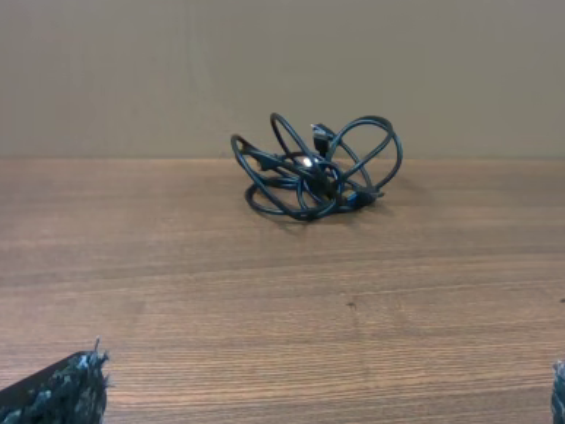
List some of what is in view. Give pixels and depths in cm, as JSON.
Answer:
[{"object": "plain beige wall", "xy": [336, 37], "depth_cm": 56.2}]

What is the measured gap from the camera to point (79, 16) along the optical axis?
21.74 inches

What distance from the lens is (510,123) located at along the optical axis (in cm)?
61.7

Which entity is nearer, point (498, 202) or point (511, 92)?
point (498, 202)

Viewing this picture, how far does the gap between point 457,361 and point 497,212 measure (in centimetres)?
24.2

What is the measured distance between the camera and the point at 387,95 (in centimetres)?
59.7

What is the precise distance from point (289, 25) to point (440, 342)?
0.398m

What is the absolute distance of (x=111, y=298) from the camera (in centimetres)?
38.4

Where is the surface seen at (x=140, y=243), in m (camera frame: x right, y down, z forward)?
(-0.128, 0.029, 0.454)

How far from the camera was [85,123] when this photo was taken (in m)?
0.613

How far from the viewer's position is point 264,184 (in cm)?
53.1

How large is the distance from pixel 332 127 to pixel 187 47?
0.200 meters

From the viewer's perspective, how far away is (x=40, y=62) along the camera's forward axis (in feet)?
1.893

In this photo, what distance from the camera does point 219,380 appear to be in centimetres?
31.0

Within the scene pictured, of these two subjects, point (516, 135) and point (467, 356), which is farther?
point (516, 135)

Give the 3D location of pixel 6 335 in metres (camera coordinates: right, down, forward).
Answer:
(-0.190, 0.086, 0.351)

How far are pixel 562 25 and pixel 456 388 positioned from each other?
0.491m
